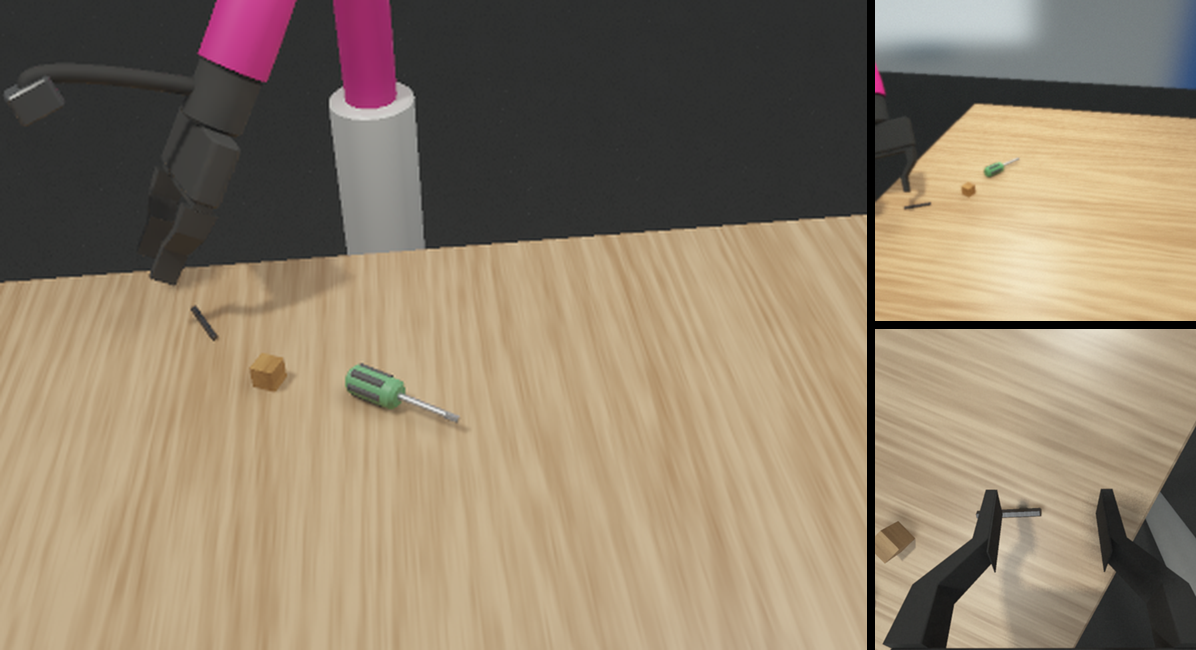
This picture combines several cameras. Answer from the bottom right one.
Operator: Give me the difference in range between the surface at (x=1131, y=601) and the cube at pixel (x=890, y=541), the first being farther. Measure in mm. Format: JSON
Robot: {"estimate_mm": 1024}
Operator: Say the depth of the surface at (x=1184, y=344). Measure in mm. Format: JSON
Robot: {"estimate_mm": 149}
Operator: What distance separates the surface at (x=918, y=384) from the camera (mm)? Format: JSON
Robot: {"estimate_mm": 188}
